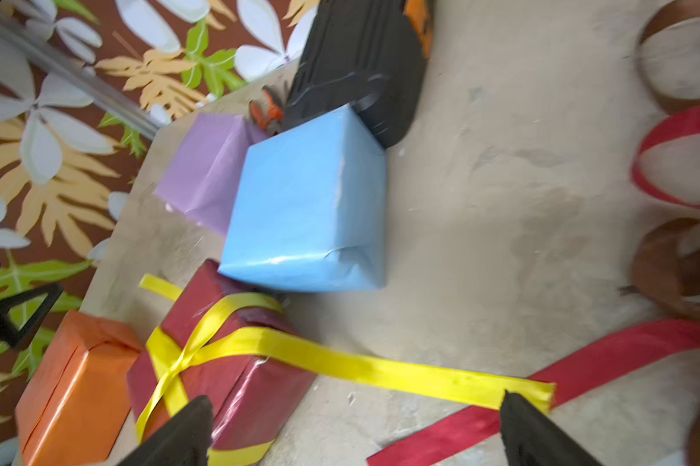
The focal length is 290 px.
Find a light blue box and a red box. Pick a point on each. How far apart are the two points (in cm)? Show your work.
Light blue box: at (306, 234), depth ~ 22.0 cm
Red box: at (254, 389), depth ~ 21.1 cm
Gap in the image plane ~ 11.2 cm
Depth gap = 22.0 - 21.1 = 0.9 cm
Total distance = sqrt(gap in the image plane**2 + depth gap**2) = sqrt(11.2**2 + 0.9**2) = 11.2 cm
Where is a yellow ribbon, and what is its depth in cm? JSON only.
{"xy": [467, 387], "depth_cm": 20.0}
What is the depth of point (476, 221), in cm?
23.8
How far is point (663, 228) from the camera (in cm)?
16.4
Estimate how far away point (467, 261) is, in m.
0.23
